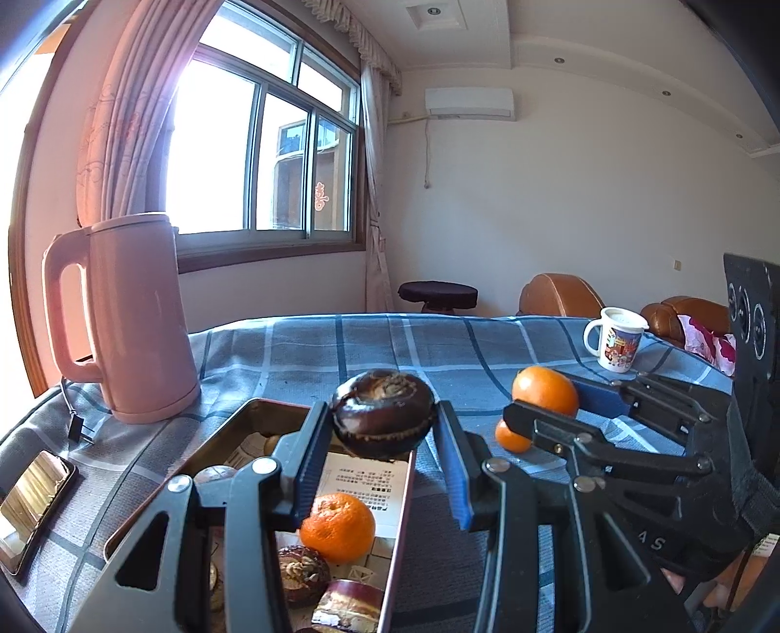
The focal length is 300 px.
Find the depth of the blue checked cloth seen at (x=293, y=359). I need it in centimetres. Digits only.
38.7
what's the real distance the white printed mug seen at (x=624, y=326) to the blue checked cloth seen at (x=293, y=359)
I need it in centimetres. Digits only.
52.5
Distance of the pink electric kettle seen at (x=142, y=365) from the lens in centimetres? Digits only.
24.8
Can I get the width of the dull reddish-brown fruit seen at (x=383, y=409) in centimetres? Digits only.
3.9
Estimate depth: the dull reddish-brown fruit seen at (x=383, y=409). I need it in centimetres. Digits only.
10.4
